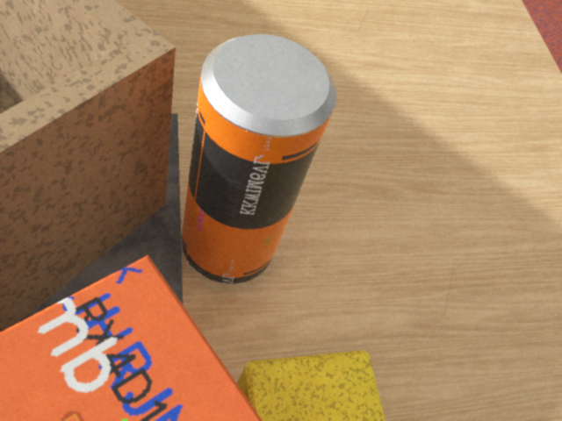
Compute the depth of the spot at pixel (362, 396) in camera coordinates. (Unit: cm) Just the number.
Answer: 25.3
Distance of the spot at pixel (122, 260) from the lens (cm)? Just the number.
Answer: 30.7
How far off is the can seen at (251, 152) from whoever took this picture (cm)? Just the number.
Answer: 21.3
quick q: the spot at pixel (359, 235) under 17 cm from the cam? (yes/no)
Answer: no
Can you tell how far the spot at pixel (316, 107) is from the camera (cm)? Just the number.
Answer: 21.1
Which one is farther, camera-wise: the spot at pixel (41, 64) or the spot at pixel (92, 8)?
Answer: spot at pixel (41, 64)
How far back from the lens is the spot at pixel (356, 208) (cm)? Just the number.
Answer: 36.0
